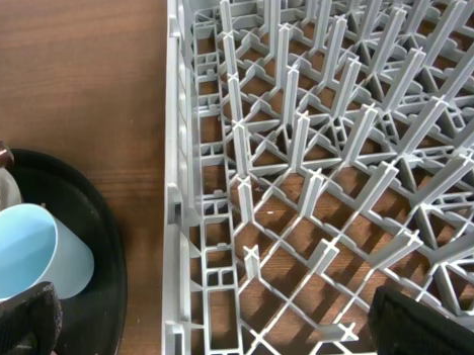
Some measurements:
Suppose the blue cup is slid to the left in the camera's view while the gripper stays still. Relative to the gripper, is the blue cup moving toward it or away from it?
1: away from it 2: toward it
1
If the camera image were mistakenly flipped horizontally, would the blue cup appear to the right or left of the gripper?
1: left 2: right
2
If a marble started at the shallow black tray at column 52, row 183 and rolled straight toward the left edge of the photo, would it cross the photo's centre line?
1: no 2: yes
1
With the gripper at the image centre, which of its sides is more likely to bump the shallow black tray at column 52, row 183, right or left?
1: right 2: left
2
